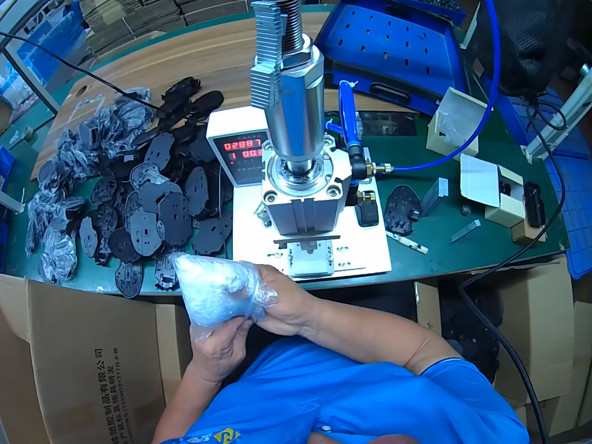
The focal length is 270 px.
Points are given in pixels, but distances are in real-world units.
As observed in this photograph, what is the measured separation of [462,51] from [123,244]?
113.6 centimetres

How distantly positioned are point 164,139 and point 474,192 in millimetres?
733

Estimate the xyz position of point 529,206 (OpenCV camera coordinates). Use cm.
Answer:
(56.1, -4.7, 45.9)

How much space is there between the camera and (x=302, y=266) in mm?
469

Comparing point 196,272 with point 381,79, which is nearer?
point 196,272

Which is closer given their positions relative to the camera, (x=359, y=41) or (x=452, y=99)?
(x=452, y=99)

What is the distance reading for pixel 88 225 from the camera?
1.889 feet

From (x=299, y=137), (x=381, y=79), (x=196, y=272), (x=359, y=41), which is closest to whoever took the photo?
(x=299, y=137)

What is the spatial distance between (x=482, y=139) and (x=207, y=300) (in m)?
0.795

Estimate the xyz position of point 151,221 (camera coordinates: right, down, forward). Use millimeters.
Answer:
(-325, -4, 536)

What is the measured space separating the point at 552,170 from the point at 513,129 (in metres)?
0.210

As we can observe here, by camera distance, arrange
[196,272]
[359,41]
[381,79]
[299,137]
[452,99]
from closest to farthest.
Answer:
[299,137] < [196,272] < [452,99] < [381,79] < [359,41]

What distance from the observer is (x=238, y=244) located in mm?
523

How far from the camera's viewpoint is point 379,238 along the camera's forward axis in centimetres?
50.0

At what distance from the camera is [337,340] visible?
0.353 m

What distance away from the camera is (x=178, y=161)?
0.595 metres

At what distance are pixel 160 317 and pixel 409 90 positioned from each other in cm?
87.6

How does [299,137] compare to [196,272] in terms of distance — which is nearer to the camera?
[299,137]

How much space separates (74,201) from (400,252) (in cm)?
90.8

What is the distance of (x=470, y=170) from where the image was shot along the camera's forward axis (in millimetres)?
506

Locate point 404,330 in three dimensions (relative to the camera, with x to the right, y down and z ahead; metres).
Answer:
(0.167, 0.168, 0.364)

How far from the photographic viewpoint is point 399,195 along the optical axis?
0.552 m

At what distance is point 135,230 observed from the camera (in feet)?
1.708
